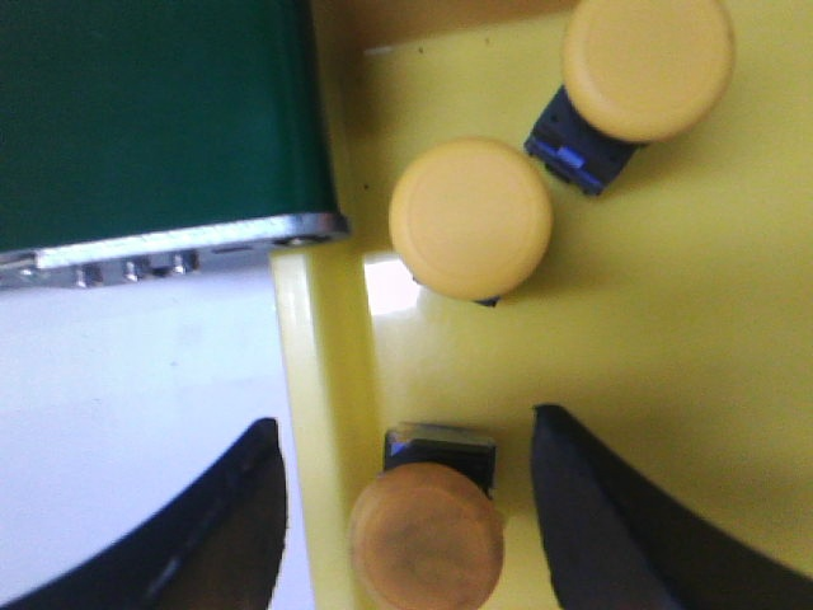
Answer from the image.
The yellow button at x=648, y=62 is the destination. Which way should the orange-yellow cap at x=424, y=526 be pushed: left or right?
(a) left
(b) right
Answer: b
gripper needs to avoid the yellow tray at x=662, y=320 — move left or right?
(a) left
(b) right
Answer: a
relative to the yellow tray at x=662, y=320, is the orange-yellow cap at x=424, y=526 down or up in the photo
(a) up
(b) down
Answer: b
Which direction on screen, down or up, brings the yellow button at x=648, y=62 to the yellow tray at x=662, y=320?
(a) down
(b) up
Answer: a
